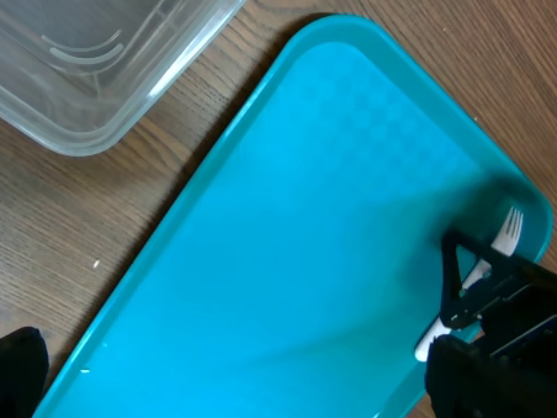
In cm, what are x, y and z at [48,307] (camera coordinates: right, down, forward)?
(-15.8, 6.8, 26.0)

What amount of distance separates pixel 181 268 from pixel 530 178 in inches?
12.00

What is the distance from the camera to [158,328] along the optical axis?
29.2 cm

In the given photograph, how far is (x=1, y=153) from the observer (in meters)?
0.22

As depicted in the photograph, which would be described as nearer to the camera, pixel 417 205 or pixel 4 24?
pixel 4 24

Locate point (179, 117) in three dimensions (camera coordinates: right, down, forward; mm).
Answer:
(-63, -58, 248)

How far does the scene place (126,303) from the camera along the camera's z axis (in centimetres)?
27.5

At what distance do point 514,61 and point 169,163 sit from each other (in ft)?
0.88

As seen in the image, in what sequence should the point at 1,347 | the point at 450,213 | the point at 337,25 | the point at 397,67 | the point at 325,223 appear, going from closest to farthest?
1. the point at 1,347
2. the point at 337,25
3. the point at 397,67
4. the point at 325,223
5. the point at 450,213

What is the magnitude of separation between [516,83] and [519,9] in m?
0.05

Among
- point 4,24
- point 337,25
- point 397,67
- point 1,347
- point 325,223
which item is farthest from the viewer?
point 325,223

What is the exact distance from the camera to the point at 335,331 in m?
0.35

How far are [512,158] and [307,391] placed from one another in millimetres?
265

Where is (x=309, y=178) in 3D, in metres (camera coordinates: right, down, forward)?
(0.022, -0.022, 0.291)

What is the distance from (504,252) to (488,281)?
0.329ft

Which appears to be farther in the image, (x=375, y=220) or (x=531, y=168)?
(x=531, y=168)

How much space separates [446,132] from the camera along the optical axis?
12.38 inches

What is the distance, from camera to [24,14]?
0.20m

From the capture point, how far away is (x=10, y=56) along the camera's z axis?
205 mm

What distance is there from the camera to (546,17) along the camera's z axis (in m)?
0.32

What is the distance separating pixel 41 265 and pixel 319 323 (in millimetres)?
219

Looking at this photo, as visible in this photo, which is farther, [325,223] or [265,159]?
[325,223]

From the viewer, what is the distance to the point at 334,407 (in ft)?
1.25
